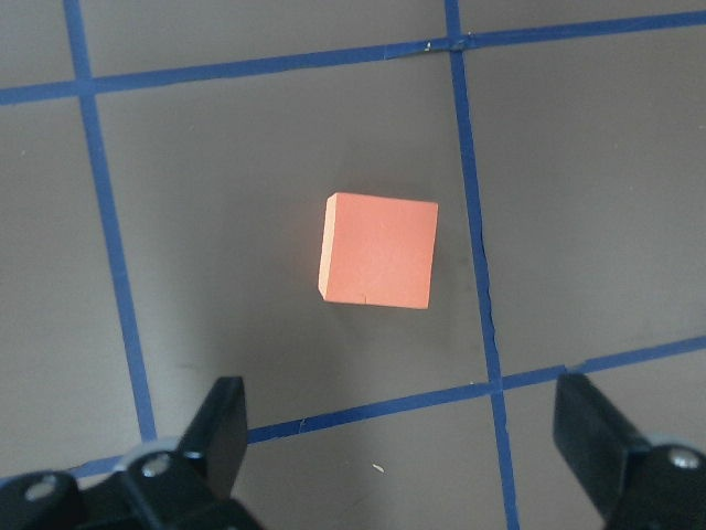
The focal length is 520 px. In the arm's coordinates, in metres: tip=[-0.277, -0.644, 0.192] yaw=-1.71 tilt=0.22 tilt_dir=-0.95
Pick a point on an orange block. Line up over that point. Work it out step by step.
Orange block: at (378, 237)
Spot straight below the gripper: (340, 304)
Error right in the picture ≈ 0.017 m
Error up in the picture ≈ 0.046 m
Picture right, in the arm's axes = (cos(yaw), sin(yaw)) = (cos(-1.71), sin(-1.71)) = (-0.139, -0.990)
Picture up, in the arm's axes = (-sin(yaw), cos(yaw)) = (0.990, -0.139)
Move = error right * picture right + error up * picture up = 0.017 * (-0.139, -0.990) + 0.046 * (0.990, -0.139) = (0.043, -0.023) m
New position = tip + move = (-0.277, -0.644) + (0.043, -0.023) = (-0.234, -0.667) m
Distance to move = sqrt(0.043^2 + (-0.023)^2) = 0.049 m
Lined up before moving (within 0.02 m)? 0.049 >= 0.02, so no
